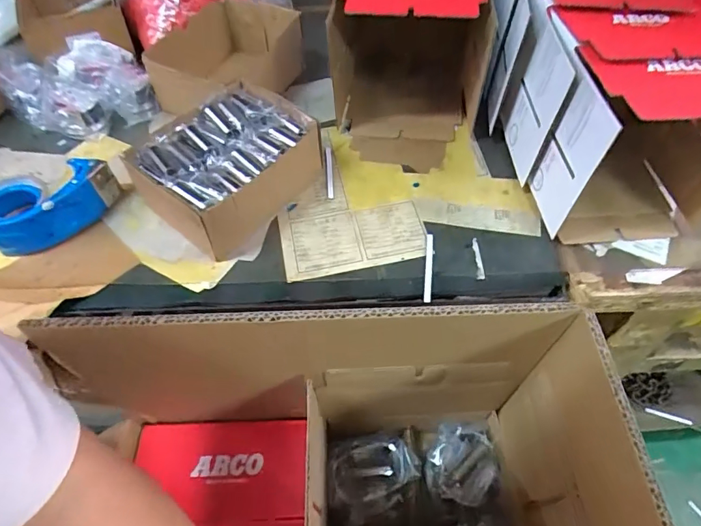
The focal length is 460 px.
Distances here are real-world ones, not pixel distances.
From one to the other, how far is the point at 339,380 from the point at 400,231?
24.1 cm

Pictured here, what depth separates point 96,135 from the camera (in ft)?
2.211

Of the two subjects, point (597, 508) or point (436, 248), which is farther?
point (436, 248)

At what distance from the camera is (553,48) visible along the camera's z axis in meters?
0.491

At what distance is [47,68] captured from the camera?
0.711 m

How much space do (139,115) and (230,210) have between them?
33.0 centimetres

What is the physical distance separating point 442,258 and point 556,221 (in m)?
0.131

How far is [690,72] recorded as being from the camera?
0.445m

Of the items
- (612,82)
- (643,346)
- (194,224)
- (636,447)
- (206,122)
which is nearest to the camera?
(636,447)

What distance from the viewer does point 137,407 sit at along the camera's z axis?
425 millimetres

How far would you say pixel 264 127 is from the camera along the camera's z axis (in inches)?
22.79

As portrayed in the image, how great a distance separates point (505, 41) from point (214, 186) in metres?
0.418

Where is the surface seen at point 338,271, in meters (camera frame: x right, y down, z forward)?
(-0.014, 0.010, 0.541)

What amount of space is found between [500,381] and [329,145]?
0.423 m

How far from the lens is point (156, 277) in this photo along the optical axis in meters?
0.537

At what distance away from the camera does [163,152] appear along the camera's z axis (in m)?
0.545

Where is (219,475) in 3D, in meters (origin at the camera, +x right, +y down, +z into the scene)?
(-0.122, 0.199, 0.436)

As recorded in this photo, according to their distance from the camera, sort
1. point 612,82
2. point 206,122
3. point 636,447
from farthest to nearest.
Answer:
1. point 206,122
2. point 612,82
3. point 636,447

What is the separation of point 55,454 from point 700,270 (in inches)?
25.18

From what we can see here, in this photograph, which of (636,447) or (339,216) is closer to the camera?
(636,447)

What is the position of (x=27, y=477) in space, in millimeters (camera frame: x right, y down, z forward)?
(-150, 100, 217)

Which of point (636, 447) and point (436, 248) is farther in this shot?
point (436, 248)

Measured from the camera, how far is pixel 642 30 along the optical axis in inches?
19.06
